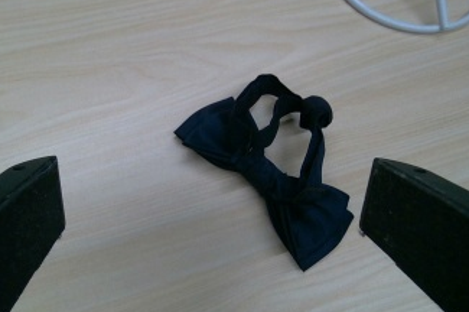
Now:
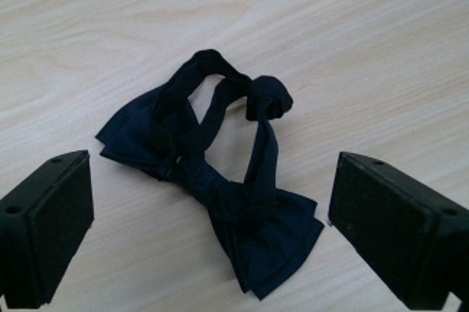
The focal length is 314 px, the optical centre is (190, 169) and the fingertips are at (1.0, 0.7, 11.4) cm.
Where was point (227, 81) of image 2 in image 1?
[283, 98]
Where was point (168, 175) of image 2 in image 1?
[237, 164]
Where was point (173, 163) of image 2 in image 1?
[242, 155]
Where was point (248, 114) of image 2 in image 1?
[302, 123]
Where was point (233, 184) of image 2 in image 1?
[287, 175]
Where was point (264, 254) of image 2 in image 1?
[309, 233]
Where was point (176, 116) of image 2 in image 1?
[241, 121]
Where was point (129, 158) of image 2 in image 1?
[206, 149]
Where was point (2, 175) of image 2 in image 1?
[94, 155]
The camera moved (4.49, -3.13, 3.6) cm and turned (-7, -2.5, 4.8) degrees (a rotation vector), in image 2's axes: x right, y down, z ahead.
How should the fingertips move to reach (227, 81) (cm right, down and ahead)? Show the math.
Same point in image 1: (283, 98)
Lens distortion: small
Corrected for the turn = (283, 98) rotated by (7, 2.5, -4.8) degrees = (294, 46)
Disparity in x = 294 - 227 = 67 px
Pixels from centre = 294 - 190 = 104 px
Depth = (focal length * move right - pixels from centre * move ahead) / disparity = (314 * 4.49 - 104 * 3.6) / 67 = (1409.86 - 374.4) / 67 = 1035.46 / 67 = 15.5 cm
Right of the camera = (x - centre x) * depth / focal length = (227 - 190) * 15.5 / 314 = 1.8 cm
Down from the camera = (y - centre y) * depth / focal length = (81 - 169) * 15.5 / 314 = -4.3 cm
From the fingertips = (right, down, depth) - fingertips = (1.8, -4.3, 15.5) - (1.0, 0.7, 11.4) = (0.8, -5.0, 4.1) cm
Between the fingers? no
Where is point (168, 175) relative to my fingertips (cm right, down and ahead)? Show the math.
Same point in image 1: (237, 164)
Lens distortion: small
Corrected for the turn = (237, 164) rotated by (7, 2.5, -4.8) degrees = (249, 121)
Disparity in x = 249 - 168 = 81 px
Pixels from centre = 249 - 190 = 59 px
Depth = (focal length * move right - pixels from centre * move ahead) / disparity = (314 * 4.49 - 59 * 3.6) / 81 = (1409.86 - 212.4) / 81 = 1197.46 / 81 = 14.8 cm
Right of the camera = (x - centre x) * depth / focal length = (168 - 190) * 14.8 / 314 = -1.0 cm
Down from the camera = (y - centre y) * depth / focal length = (175 - 169) * 14.8 / 314 = 0.3 cm
From the fingertips = (right, down, depth) - fingertips = (-1.0, 0.3, 14.8) - (1.0, 0.7, 11.4) = (-2.0, -0.4, 3.4) cm
Between the fingers? no
